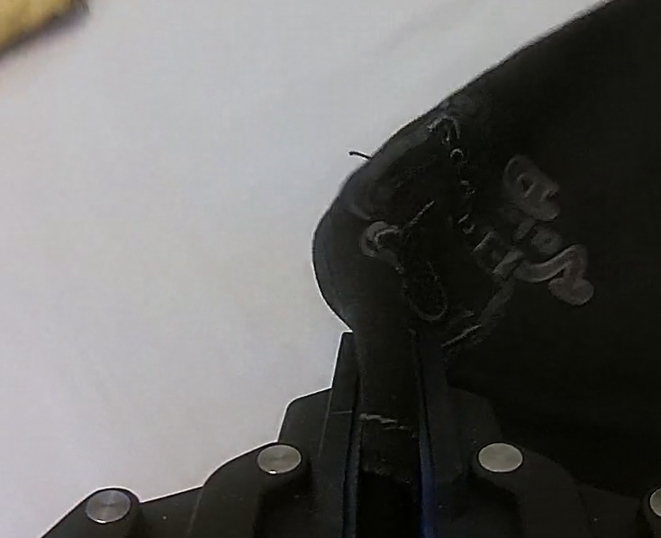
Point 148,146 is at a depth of 283 millimeters.
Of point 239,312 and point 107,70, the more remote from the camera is point 107,70.
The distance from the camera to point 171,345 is 218 millimeters.
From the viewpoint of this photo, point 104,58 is 356 millimeters away.
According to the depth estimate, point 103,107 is 321 millimeters from the camera.
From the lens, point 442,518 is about 72 millimeters away.
